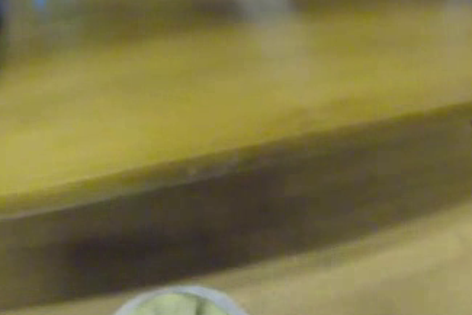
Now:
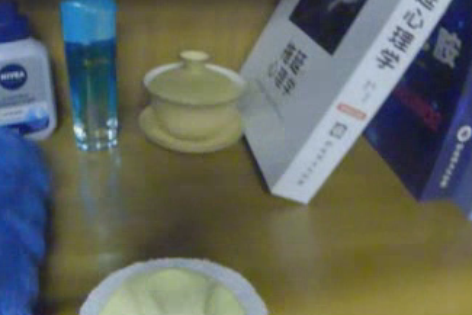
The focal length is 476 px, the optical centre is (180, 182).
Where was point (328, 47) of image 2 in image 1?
out of view
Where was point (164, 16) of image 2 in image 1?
out of view
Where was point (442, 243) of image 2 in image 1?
out of view
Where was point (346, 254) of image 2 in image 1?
out of view
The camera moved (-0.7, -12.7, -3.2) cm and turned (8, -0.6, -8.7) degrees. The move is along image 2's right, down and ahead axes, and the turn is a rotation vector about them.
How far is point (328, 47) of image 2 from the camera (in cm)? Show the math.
In image 1: out of view, so can't triangulate
Depth by eye ~ 30.4 cm
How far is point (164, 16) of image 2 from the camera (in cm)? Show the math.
In image 1: out of view, so can't triangulate
Depth by eye ~ 40.3 cm
